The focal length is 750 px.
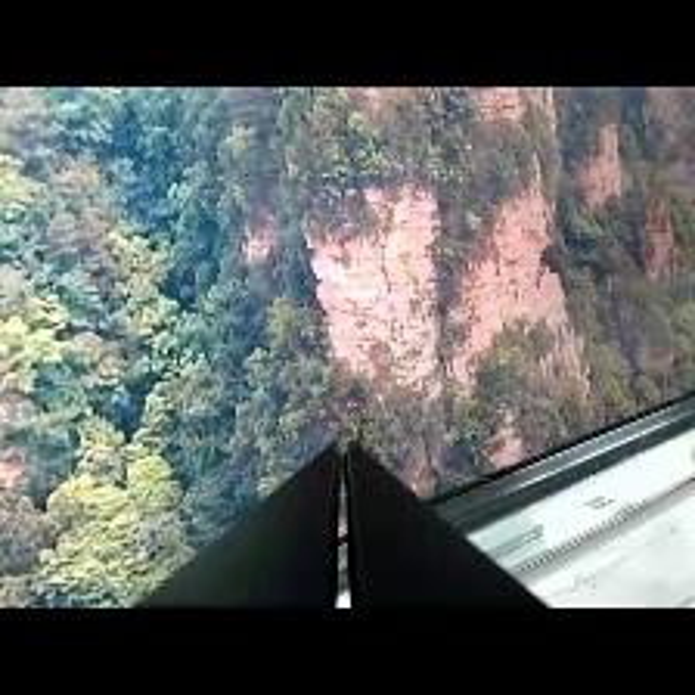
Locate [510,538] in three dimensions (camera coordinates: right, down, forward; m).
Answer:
(0.113, 0.109, 0.452)

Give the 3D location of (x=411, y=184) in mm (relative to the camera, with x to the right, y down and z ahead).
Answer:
(47, -95, 405)

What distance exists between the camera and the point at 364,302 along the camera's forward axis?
0.39m

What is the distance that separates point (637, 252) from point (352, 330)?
23.5 cm

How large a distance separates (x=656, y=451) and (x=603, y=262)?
0.461ft

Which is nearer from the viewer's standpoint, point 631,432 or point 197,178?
point 197,178

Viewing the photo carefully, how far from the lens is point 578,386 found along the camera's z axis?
47.6 cm

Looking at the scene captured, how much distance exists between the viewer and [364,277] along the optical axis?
0.39 meters

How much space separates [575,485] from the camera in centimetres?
48.0

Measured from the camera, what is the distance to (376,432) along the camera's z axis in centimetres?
40.0

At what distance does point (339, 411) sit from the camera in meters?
0.39

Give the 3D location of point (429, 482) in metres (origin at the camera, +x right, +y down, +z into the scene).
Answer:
(0.059, 0.069, 0.419)

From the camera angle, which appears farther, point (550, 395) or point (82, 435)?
point (550, 395)

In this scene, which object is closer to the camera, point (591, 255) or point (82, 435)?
point (82, 435)

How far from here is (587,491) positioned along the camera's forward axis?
48.4 centimetres

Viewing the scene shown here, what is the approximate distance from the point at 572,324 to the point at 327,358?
0.18 metres

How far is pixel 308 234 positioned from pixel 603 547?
11.57 inches

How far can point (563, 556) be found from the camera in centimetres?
47.5

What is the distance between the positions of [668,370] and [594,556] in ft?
0.47

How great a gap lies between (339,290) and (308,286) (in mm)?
18

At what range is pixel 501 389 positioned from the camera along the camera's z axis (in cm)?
44.4
